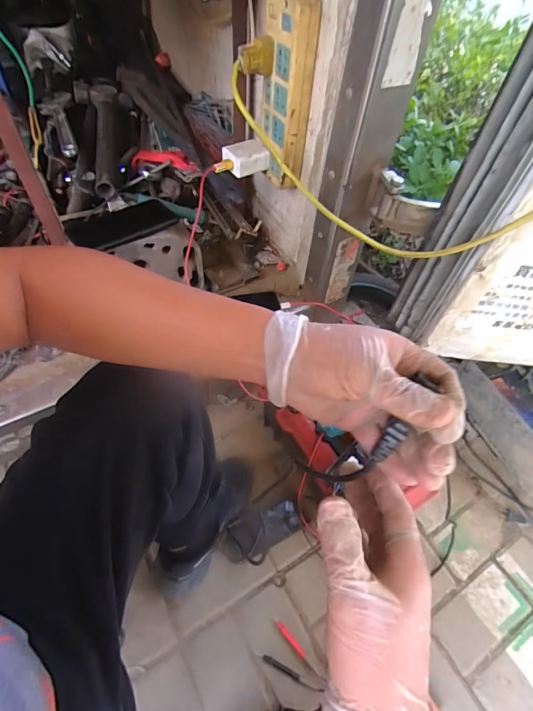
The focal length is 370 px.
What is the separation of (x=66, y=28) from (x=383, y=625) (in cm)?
129.2

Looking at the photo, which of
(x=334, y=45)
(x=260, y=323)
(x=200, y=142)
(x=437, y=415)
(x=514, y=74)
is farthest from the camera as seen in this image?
(x=200, y=142)

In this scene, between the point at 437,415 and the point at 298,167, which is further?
the point at 298,167

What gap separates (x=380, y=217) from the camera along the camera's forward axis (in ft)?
1.820

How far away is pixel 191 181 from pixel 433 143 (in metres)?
0.535

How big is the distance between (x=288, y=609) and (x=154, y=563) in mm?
259

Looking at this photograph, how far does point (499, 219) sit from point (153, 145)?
2.103 ft

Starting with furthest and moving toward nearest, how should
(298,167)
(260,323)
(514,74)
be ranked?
(298,167), (514,74), (260,323)

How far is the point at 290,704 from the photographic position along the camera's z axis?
1.935 ft

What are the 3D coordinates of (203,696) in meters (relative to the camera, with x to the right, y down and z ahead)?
(-0.100, 0.540, 0.593)

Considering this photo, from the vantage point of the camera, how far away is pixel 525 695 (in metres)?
0.618

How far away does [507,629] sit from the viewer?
2.216ft

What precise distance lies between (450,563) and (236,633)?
1.418 feet

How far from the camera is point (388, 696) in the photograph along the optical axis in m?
0.188

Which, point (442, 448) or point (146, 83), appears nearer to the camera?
point (442, 448)

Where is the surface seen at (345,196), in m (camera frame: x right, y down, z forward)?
(0.115, -0.231, 0.544)

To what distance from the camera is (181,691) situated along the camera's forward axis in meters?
0.596

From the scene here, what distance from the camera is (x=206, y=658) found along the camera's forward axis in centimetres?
62.3

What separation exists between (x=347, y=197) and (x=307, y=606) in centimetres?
70.0

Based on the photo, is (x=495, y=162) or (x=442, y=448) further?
(x=495, y=162)

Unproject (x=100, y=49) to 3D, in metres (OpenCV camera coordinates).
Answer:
(-0.419, -0.771, 0.944)

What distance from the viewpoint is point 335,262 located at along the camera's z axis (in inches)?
25.42

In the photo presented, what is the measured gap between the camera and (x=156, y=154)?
2.264 feet
